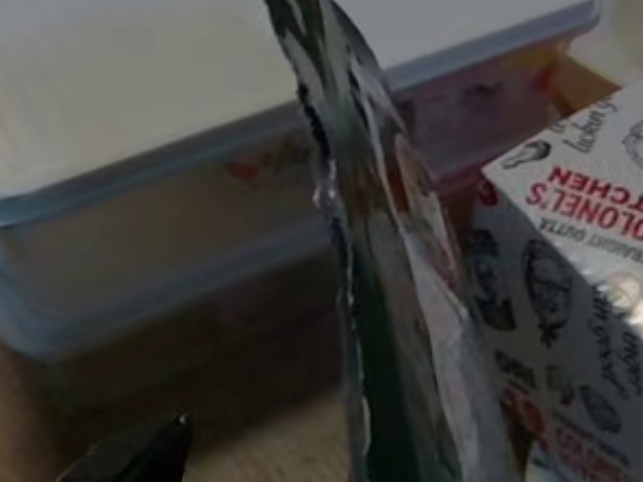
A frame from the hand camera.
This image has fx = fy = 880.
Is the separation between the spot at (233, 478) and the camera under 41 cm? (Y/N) Y
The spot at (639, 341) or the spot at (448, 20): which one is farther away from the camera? the spot at (448, 20)
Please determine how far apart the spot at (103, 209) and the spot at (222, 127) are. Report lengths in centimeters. approx. 3.8 cm
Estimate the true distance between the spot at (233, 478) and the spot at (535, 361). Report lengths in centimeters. approx. 10.1 cm
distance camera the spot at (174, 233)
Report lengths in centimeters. approx. 25.3 cm
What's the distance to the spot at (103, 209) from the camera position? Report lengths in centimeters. approx. 23.4 cm
